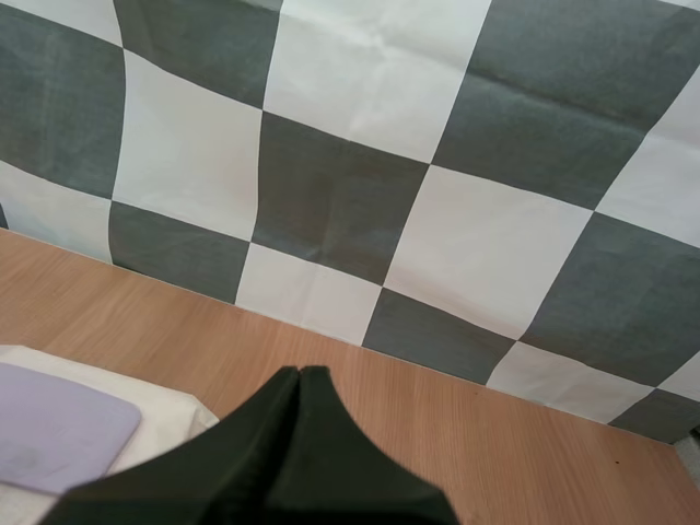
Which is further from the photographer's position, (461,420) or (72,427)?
(461,420)

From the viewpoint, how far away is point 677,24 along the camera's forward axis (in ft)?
0.980

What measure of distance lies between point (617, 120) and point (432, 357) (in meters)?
0.302

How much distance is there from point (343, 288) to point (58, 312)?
0.289 metres

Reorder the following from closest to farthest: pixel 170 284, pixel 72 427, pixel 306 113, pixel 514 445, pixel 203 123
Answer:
pixel 72 427
pixel 306 113
pixel 203 123
pixel 514 445
pixel 170 284

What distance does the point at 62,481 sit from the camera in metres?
0.232

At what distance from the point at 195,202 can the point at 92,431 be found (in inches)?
10.20

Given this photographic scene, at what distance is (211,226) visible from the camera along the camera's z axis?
0.466 meters

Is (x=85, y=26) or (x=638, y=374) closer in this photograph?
(x=85, y=26)

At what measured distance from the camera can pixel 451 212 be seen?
0.400 m

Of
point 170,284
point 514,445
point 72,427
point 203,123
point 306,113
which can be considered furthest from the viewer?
point 170,284

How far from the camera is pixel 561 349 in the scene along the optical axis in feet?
1.496

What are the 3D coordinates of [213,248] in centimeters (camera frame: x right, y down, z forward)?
(-15.6, -2.0, 47.8)

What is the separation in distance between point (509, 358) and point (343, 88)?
33.8cm

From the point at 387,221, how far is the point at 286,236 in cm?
11.4

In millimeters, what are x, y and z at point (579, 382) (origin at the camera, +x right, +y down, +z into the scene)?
(257, 131, 477)

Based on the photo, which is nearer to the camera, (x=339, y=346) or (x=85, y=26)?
(x=85, y=26)

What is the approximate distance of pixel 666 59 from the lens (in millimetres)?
309

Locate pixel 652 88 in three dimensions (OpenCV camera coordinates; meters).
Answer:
(0.229, -0.136, 0.320)

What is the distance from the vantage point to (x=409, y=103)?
351mm

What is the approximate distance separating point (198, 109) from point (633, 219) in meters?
0.410

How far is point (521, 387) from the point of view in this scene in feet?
1.645

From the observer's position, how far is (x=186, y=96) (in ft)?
1.286
